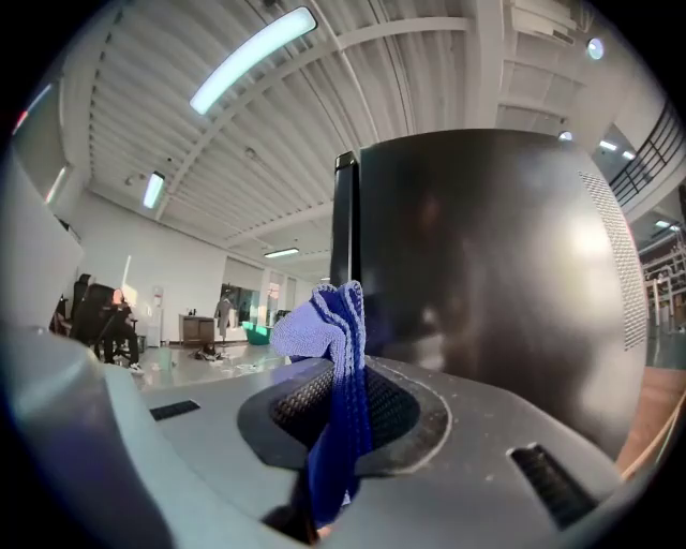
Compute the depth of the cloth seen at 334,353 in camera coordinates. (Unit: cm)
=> 9.0
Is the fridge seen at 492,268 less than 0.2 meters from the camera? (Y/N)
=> Y
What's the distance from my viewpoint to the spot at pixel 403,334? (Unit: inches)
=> 4.2
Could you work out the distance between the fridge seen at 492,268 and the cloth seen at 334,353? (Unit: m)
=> 0.123
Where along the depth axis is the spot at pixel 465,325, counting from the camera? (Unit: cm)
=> 9.3
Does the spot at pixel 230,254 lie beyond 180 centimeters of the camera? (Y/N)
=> Y
